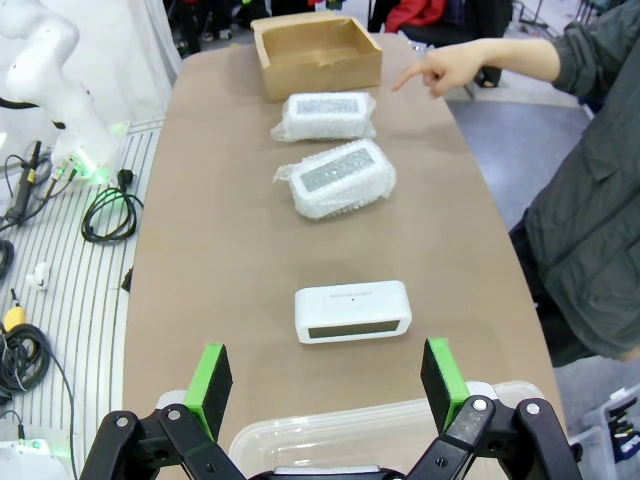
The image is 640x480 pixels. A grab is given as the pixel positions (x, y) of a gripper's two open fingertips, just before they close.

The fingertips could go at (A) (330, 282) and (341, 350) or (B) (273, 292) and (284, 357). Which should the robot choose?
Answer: A

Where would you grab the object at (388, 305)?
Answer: [[349, 281], [353, 347]]

